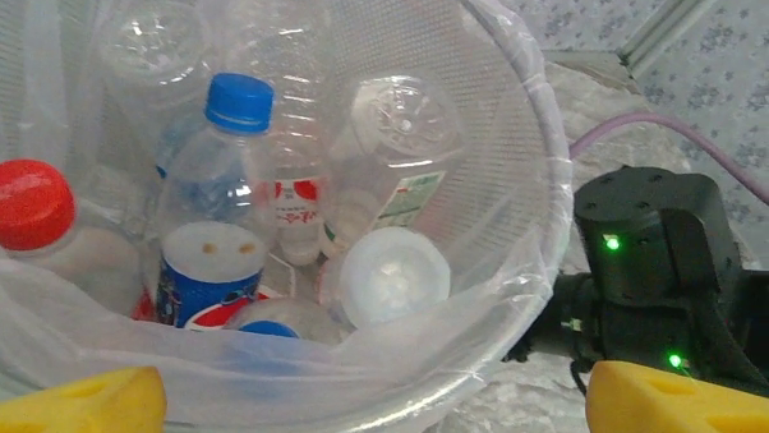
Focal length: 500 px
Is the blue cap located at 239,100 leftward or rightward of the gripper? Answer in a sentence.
That's left.

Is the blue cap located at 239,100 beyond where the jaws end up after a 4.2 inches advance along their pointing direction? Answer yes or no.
Yes

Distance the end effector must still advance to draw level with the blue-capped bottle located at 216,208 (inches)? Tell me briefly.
Around 6.0 inches forward.

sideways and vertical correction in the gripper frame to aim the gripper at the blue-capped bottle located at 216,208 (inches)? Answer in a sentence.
It's 3.0 inches left and 1.4 inches down in the gripper's frame.

